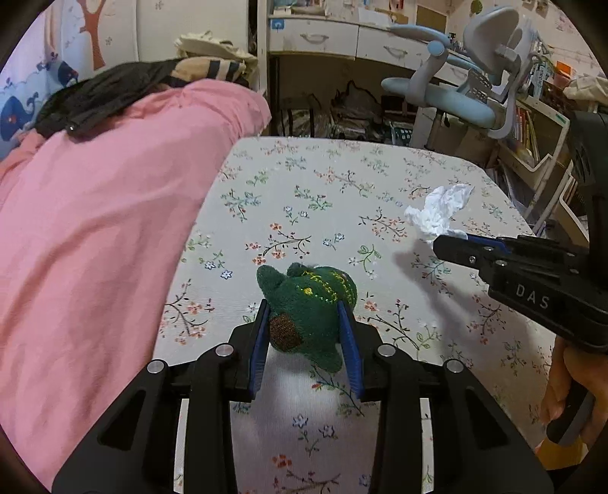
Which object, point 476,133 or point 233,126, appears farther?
point 476,133

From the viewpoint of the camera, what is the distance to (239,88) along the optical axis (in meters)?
0.49

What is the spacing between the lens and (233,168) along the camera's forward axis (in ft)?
0.97

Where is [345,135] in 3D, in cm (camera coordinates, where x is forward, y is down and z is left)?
(133.2, -69.9, -26.7)

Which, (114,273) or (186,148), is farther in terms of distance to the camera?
(186,148)

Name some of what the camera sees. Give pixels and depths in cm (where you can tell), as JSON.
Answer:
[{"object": "pink cover", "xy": [95, 228]}, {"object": "small green plush toy", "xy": [307, 311], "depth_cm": 10.3}, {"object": "light blue chair", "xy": [456, 98], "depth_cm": 46.9}, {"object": "floral tablecloth", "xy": [323, 197], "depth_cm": 26.3}]

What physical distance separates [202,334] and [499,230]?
0.38 metres

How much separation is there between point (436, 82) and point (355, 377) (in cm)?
145.3

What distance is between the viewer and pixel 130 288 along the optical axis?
14.7cm

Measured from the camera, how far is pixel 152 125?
319 millimetres

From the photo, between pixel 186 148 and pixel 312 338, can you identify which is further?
pixel 186 148

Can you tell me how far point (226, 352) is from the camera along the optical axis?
0.236ft

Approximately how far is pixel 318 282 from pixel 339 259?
9.2 cm

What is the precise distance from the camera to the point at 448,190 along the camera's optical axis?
0.545 ft

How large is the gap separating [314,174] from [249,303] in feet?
0.64

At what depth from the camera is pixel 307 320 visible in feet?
0.33

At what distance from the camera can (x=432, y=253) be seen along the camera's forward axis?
0.22 m

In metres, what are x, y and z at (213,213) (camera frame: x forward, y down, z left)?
(0.232, -0.035, 0.094)
